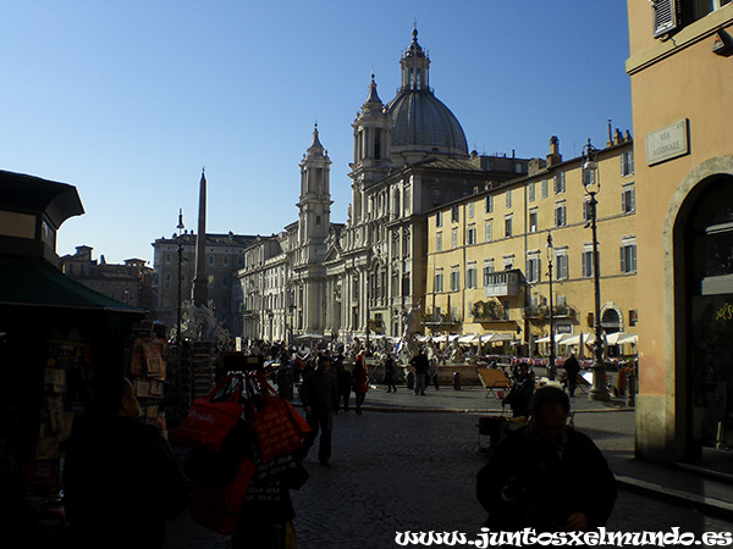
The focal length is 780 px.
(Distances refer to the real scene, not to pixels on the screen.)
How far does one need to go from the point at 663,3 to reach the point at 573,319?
119 ft

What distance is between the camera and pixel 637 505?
28.1 feet

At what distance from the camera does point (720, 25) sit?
394 inches

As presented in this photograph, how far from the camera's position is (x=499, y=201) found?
178 feet

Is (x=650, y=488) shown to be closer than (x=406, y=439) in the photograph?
Yes

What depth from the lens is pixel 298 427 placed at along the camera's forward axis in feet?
18.6

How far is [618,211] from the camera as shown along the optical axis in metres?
42.4

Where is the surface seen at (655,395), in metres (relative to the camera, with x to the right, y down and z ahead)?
(4.15, 1.75, 11.16)

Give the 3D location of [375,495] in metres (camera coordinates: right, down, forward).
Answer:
(0.11, 2.56, 8.98)

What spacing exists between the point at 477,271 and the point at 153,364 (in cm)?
4855

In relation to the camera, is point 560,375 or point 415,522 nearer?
point 415,522

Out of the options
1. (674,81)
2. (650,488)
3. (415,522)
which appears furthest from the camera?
(674,81)

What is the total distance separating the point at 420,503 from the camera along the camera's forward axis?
8.52 meters

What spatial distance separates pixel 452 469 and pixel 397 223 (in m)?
59.0

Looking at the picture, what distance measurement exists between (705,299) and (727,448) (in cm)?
201

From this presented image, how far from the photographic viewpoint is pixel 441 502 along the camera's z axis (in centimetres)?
859

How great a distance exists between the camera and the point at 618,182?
42219 mm

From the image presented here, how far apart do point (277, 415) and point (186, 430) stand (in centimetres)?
68

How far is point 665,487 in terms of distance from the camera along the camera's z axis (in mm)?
9180

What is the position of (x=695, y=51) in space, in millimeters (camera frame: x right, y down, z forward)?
(4478, -3032, 10570)

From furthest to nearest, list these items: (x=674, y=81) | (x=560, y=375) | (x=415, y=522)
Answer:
(x=560, y=375) > (x=674, y=81) > (x=415, y=522)

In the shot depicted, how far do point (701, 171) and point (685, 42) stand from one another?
72.9 inches

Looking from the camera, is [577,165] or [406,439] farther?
[577,165]
